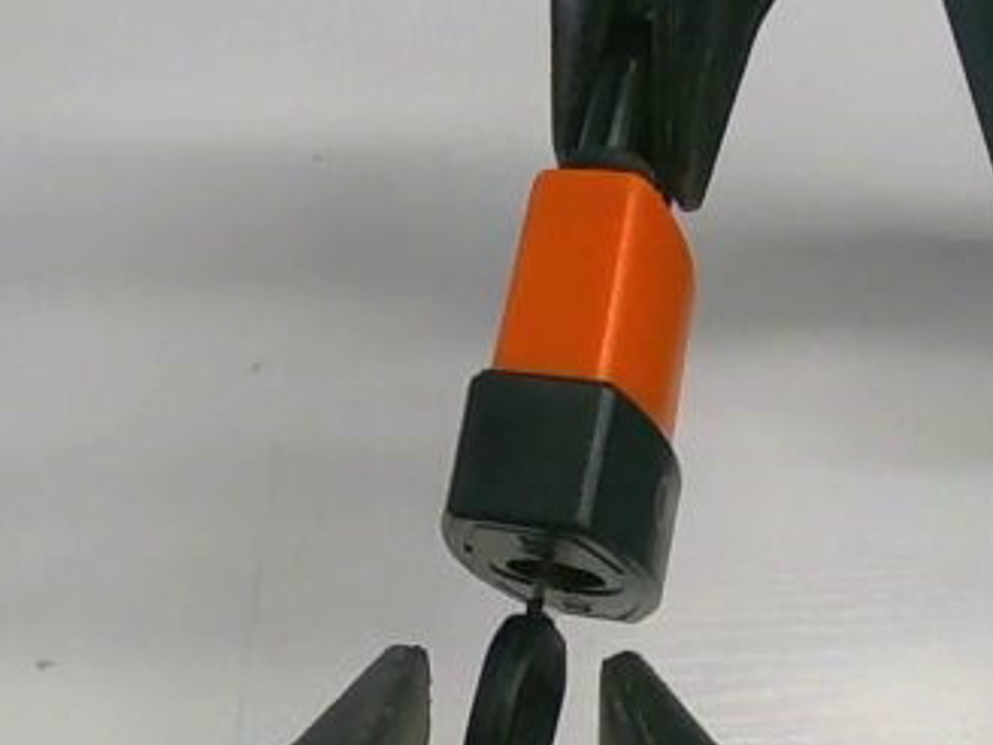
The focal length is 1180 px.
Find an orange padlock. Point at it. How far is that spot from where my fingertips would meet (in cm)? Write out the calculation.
Where the fingertips would meet: pixel (507, 672), depth: about 14.9 cm
Orange padlock: pixel (591, 374), depth: about 12.0 cm
Ahead = object depth - fingertip depth = 12.0 - 14.9 = -2.9 cm
Right of the fingertips: about 0.9 cm
Down from the fingertips: about -3.4 cm
Distance = sqrt(ahead^2 + right^2 + down^2) = sqrt((-2.9)^2 + 0.9^2 + (-3.4)^2) = 4.6 cm
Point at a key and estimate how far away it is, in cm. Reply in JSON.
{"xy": [522, 701], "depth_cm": 13.2}
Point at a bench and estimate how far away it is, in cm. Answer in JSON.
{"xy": [19, 389], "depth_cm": 36.3}
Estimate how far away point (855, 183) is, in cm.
41.0
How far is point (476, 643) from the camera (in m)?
0.318
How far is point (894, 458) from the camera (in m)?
0.350
